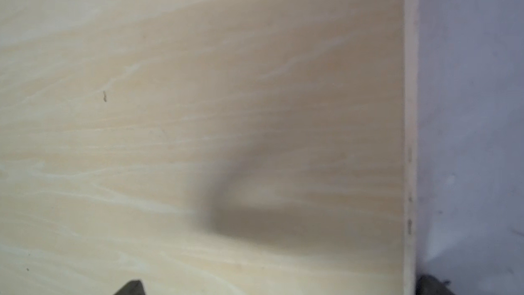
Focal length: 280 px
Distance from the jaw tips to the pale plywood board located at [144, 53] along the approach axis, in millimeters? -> Roughly 51 millimeters
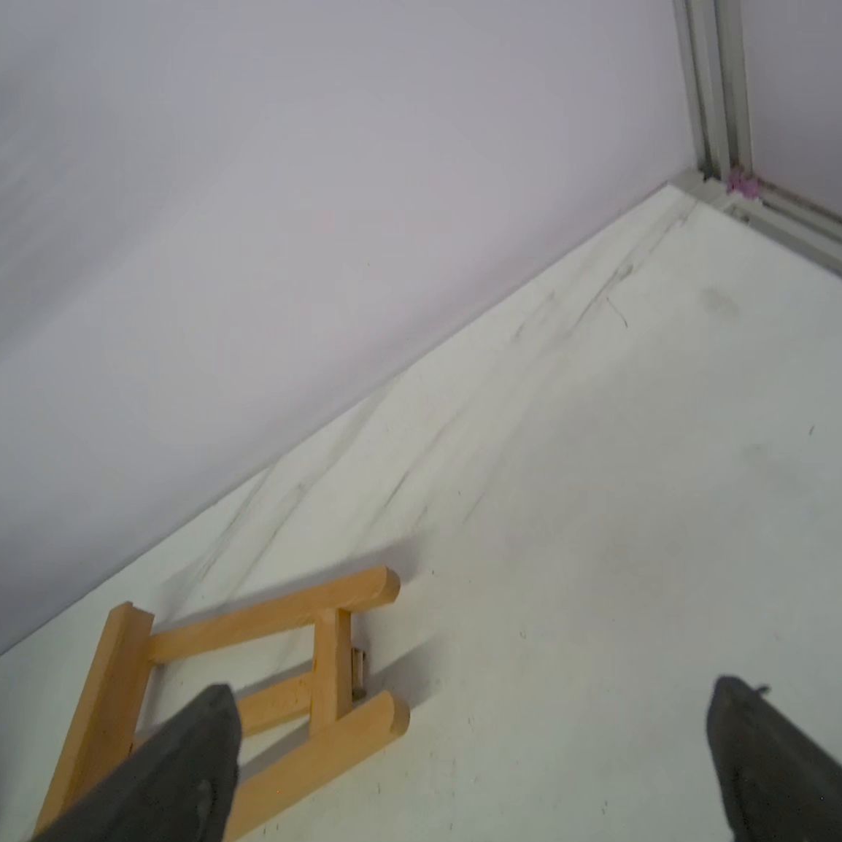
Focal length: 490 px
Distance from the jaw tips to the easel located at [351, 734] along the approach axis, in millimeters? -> Roughly 94 millimeters
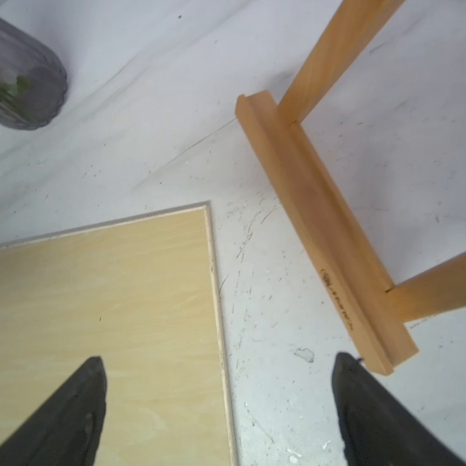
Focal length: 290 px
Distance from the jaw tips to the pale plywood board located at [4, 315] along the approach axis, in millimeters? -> Roughly 176 millimeters
